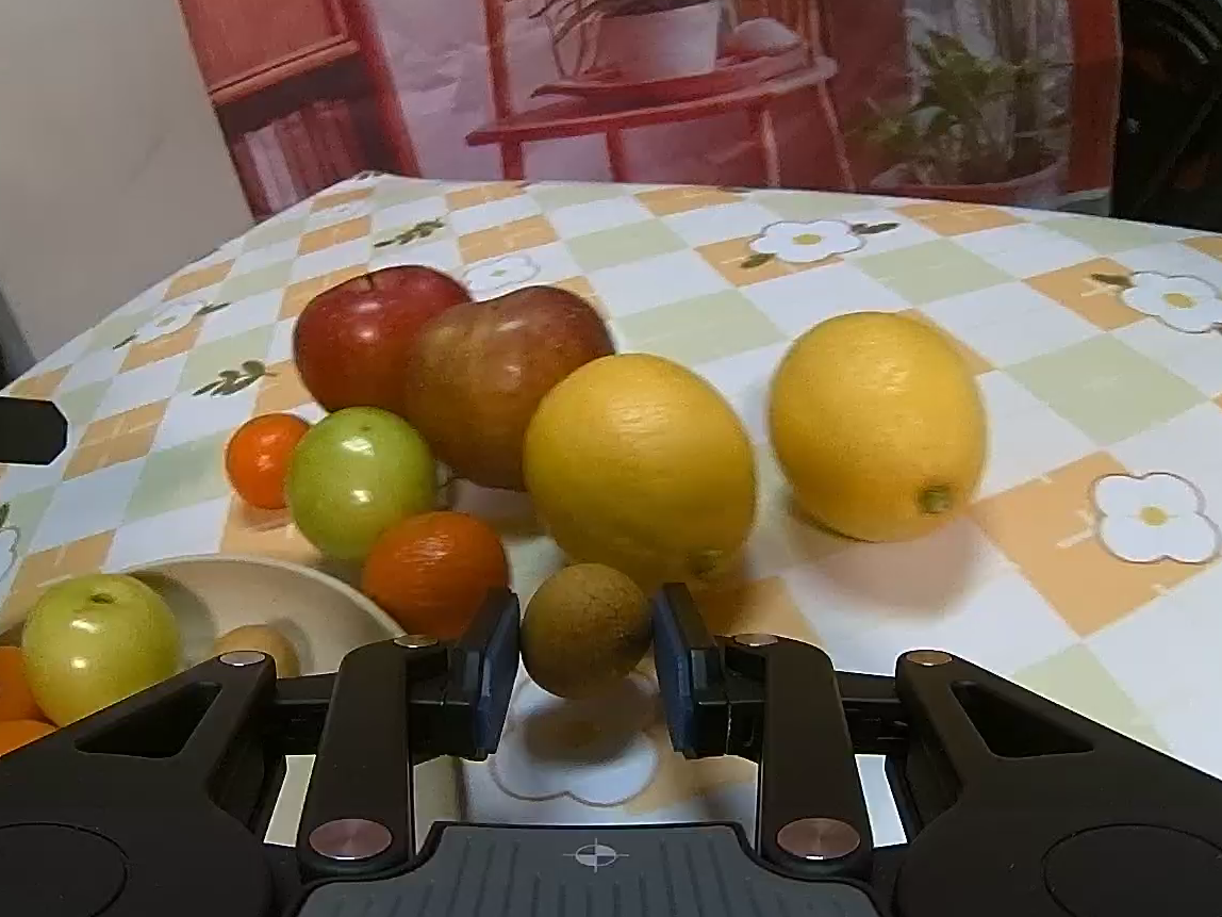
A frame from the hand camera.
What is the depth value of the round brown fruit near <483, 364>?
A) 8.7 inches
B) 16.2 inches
A) 8.7 inches
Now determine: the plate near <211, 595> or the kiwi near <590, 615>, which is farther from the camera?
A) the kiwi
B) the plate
B) the plate
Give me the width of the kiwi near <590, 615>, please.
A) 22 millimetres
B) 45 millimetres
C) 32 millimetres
A) 22 millimetres
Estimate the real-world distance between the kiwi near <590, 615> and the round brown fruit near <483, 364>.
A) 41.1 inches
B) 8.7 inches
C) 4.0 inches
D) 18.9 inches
C) 4.0 inches
